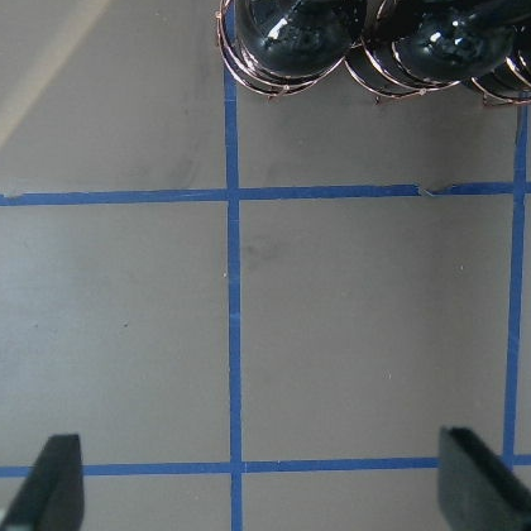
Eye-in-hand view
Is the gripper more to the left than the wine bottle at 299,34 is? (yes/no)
Yes
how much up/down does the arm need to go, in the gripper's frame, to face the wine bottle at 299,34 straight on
Up 14.5 cm
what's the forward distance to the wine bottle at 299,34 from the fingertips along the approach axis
15.7 cm
